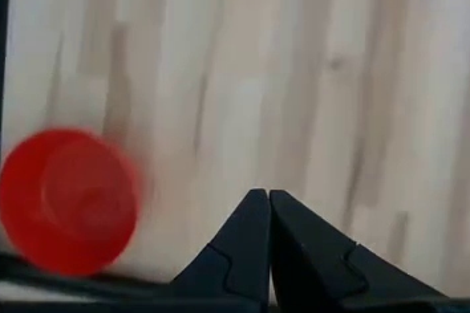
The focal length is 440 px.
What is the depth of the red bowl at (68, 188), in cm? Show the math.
True span ~ 11.7 cm
Edge pixels: (67, 129), (67, 275)
Span in the image = 275 - 129 = 146 px
Depth = focal length * true span / span in the image = 440 * 11.7 / 146 = 35.3 cm
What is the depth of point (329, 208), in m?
0.356
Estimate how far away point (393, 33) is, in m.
0.335
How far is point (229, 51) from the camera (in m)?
0.353
